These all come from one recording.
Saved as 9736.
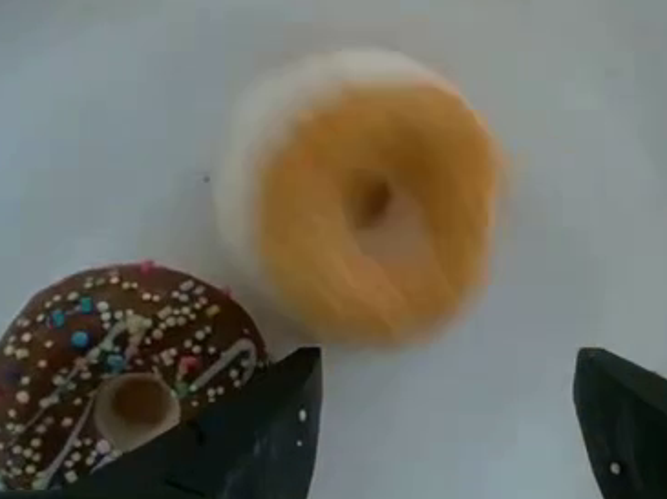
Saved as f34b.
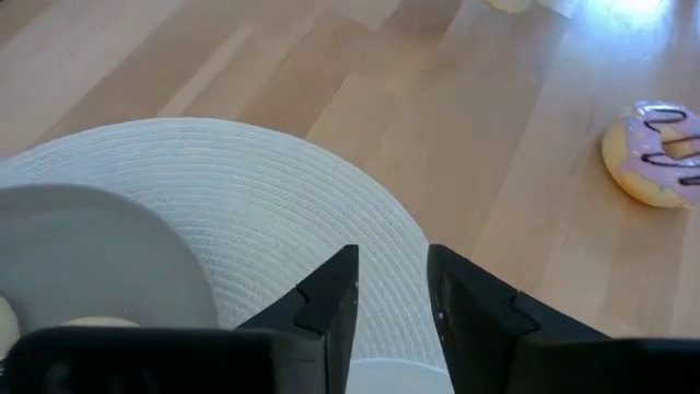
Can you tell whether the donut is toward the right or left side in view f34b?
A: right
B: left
A
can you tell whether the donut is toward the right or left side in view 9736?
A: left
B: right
A
